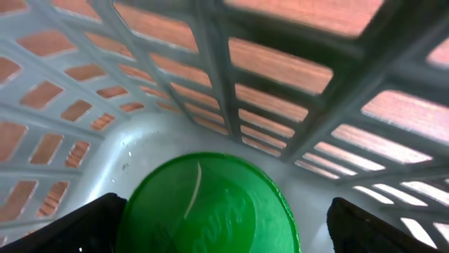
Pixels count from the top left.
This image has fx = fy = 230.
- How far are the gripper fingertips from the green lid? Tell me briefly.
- The fingertips are 0.015 m from the green lid.
